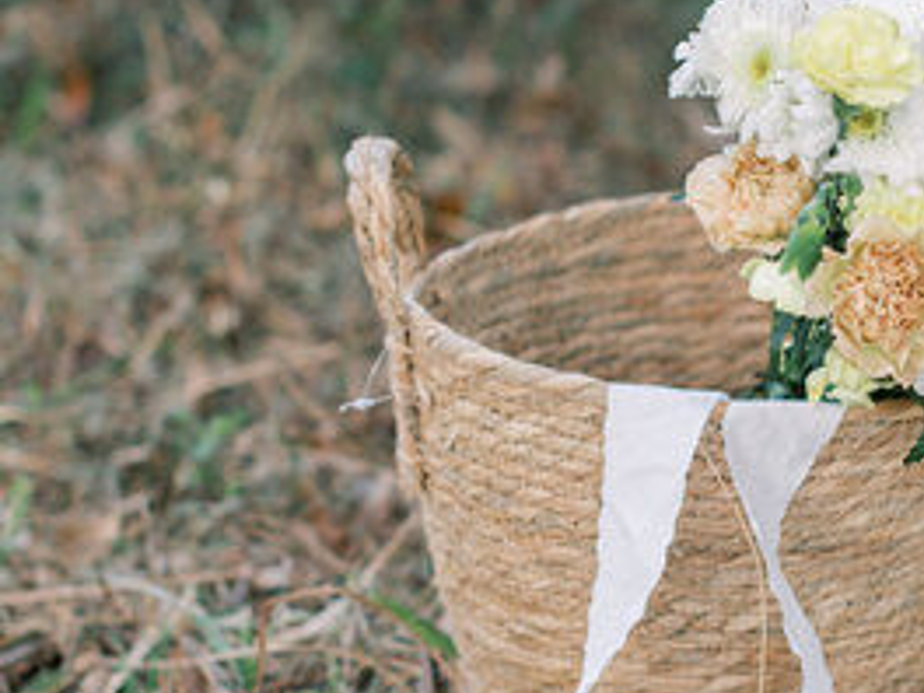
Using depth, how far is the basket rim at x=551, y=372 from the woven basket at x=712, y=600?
0.15 m
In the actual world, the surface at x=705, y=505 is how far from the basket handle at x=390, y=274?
0.21 m
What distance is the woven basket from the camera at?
1.37 m
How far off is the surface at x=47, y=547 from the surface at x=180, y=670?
0.18 m
